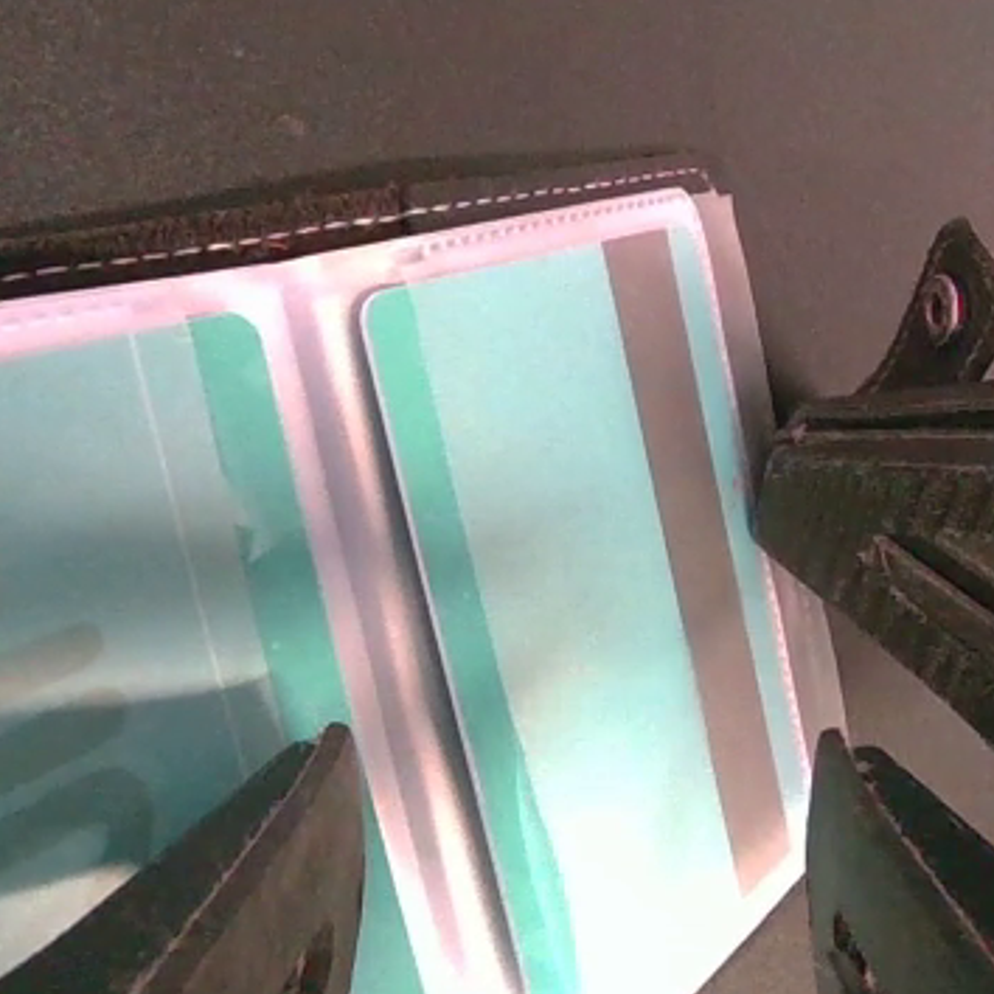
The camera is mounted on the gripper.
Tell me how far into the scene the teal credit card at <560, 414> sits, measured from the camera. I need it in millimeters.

120 millimeters.

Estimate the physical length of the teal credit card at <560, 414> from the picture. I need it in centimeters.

8.7 centimeters.

